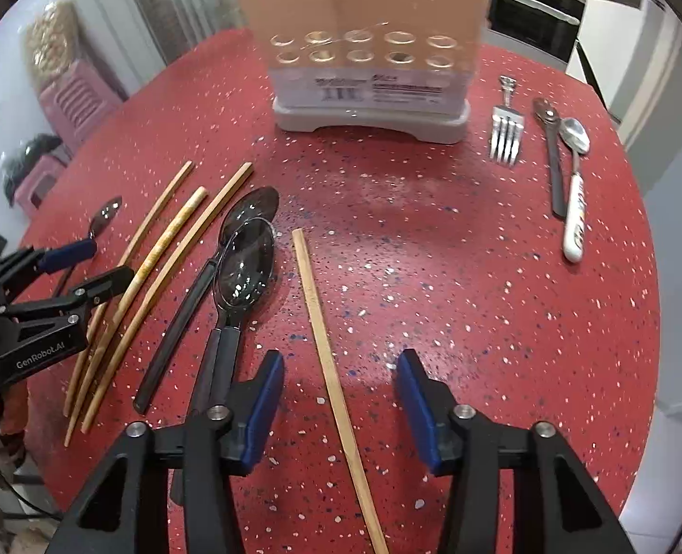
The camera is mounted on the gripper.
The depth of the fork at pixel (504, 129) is 7in.
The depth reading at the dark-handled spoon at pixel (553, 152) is 7in.
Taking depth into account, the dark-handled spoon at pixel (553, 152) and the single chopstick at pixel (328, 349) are 9in apart.
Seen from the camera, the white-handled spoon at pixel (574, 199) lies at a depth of 6in.
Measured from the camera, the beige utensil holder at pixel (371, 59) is 5in away.
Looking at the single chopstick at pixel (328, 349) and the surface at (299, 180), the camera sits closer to the single chopstick at pixel (328, 349).
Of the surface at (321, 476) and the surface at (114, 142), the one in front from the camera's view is the surface at (321, 476).
